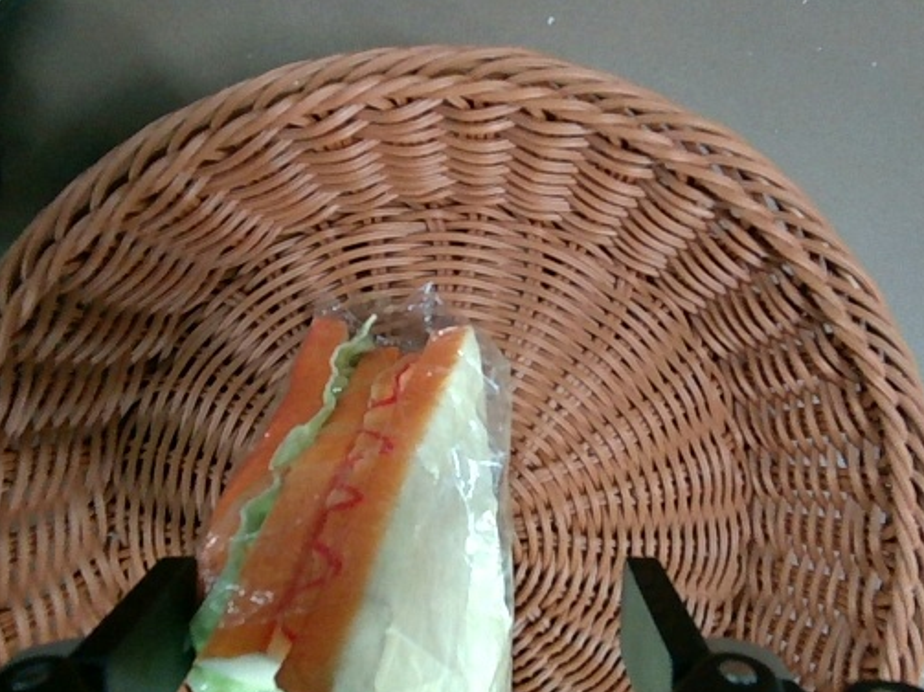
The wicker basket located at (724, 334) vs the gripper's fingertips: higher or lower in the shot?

higher

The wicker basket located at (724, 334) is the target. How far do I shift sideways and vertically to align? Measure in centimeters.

right 9.5 / up 4.3

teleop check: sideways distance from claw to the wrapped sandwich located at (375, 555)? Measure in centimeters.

left 0.7

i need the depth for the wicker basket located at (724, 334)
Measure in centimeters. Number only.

23.1

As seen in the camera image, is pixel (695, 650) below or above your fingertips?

below

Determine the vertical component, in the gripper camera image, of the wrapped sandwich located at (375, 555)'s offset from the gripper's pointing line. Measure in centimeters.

up 1.3

